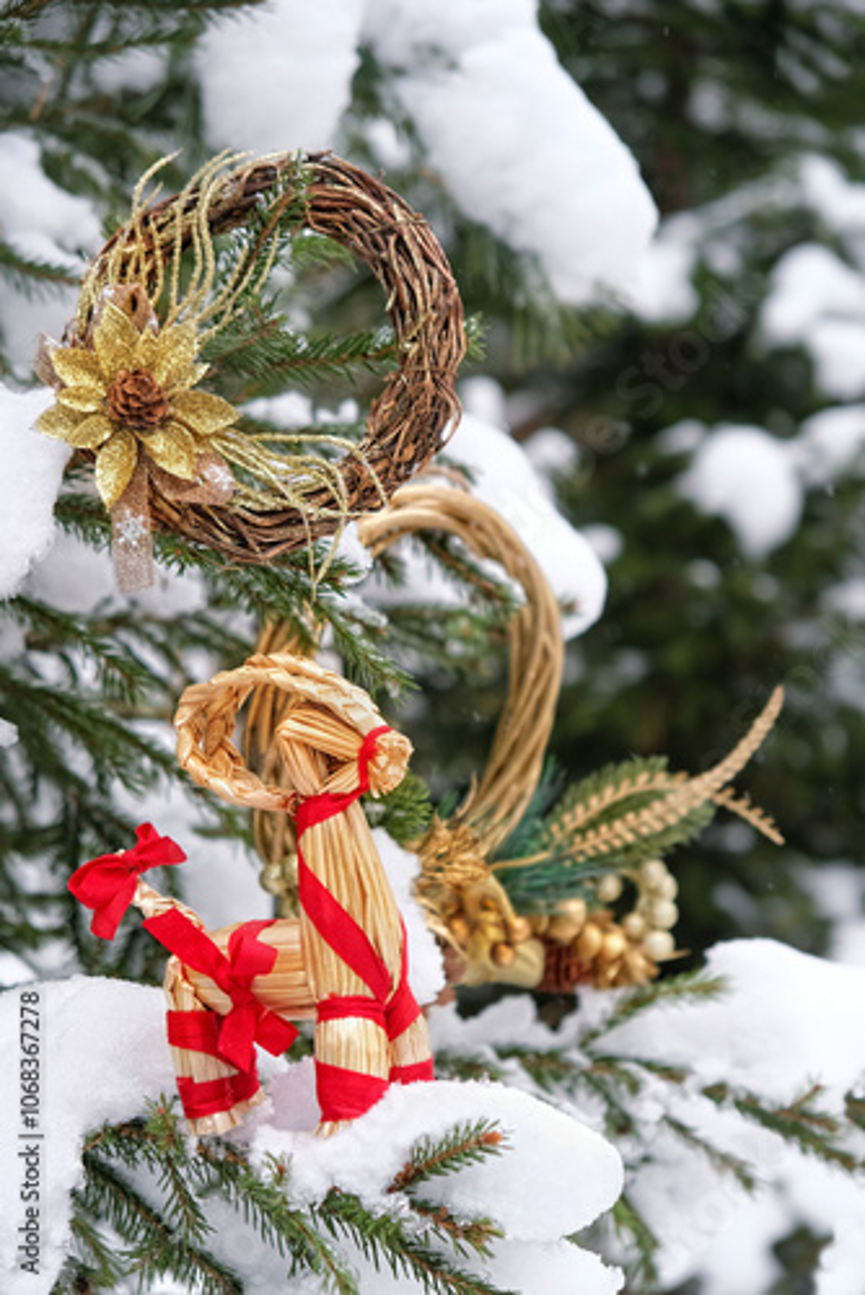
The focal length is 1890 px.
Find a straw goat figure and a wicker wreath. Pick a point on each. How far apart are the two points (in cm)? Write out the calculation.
Straw goat figure: at (304, 949), depth ≈ 44.2 cm
Wicker wreath: at (511, 752), depth ≈ 56.3 cm
Offset in the image plane ≈ 6.7 cm
Depth offset = 56.3 − 44.2 = 12.1 cm
Straight-line distance = √(offset in the image plane² + depth offset²) = √(6.7² + 12.1²) = 13.8 cm
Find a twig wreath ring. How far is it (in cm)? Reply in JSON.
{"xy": [177, 353], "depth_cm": 43.8}
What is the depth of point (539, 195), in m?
0.672
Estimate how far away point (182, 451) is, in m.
0.436
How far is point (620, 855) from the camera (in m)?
0.589
